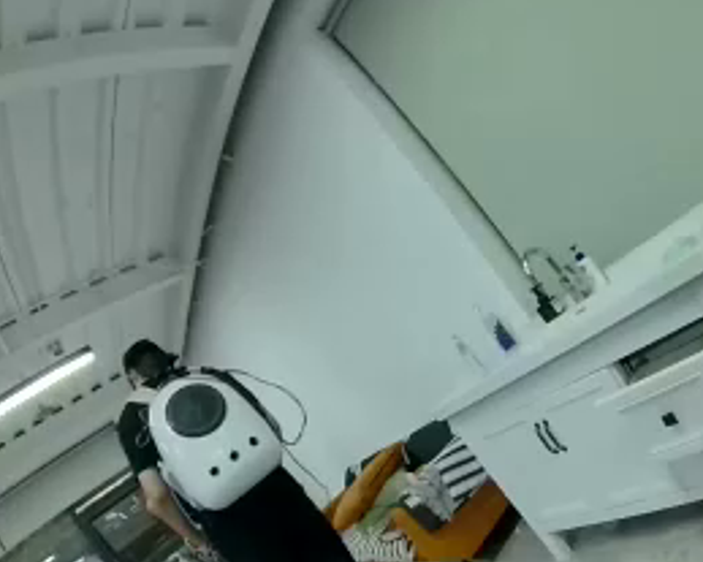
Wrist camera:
[request] How far does the spot at pixel <329, 12> lie from the point of view of this shot, in meters? Just the number.
[reply] 1.99
[request] hey which is further back, the spot at pixel <291, 319> or the drawer @ <679, 370>
[reply] spot at pixel <291, 319>
[request] The spot at pixel <128, 519> vs the spot at pixel <571, 308>: is the first one nearer the camera? True or false?
[reply] false
[request] How far from the drawer @ <679, 370> is the spot at pixel <329, 12>, in meters? Just the number.
[reply] 2.19
[request] Compute the depth of the spot at pixel <666, 39> in camera coordinates. Give it in meters. Just the number.
[reply] 1.03
[request] Find the depth of the spot at pixel <139, 308>. Give it in meters. Just the number.
[reply] 3.92
[request] Along the viewing direction, how far away is the spot at pixel <582, 370>, in meters? Just the number.
[reply] 0.93
